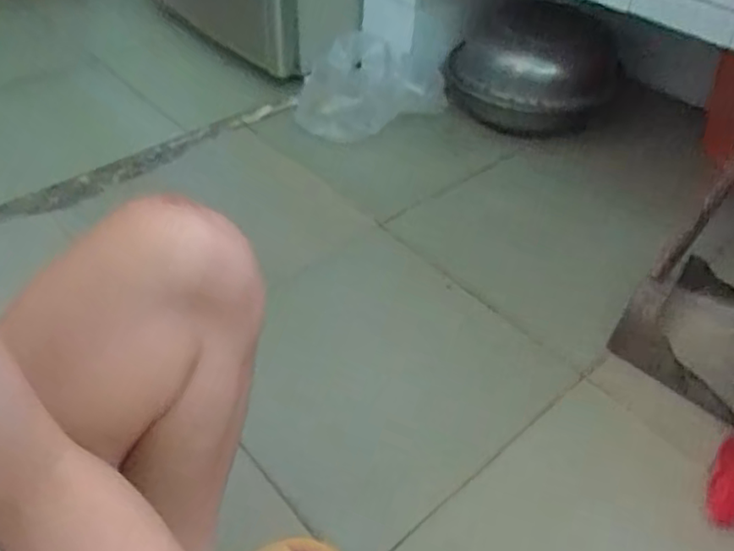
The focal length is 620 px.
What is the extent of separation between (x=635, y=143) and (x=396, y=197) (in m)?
0.453

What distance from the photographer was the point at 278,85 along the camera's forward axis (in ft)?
4.313

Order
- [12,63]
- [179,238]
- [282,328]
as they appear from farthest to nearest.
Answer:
1. [12,63]
2. [282,328]
3. [179,238]

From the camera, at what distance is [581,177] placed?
1098mm

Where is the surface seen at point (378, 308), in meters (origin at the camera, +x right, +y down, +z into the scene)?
(0.017, 0.051, 0.947)

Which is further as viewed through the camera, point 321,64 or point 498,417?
point 321,64

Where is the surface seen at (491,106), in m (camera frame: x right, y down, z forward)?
(0.245, -0.332, 1.219)

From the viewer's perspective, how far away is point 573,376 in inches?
32.85

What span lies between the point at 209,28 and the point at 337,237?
1.952 ft

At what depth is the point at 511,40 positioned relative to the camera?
1.225 meters

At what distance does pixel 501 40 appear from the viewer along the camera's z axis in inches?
48.94

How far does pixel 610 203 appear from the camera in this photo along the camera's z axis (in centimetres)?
100.7

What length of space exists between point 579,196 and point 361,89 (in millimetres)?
444

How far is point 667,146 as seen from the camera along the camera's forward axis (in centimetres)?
115.6

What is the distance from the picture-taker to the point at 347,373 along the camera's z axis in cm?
89.3

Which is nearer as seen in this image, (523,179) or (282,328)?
(282,328)

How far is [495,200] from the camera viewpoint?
1.091 metres

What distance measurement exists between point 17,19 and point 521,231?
1166 mm

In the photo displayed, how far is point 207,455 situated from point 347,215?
67.4 cm

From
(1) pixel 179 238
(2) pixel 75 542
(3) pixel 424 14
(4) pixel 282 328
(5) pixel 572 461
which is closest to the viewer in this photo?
(2) pixel 75 542

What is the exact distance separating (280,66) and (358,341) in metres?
0.602

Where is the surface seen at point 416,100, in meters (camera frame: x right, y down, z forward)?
(0.087, -0.305, 1.088)

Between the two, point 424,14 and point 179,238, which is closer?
point 179,238
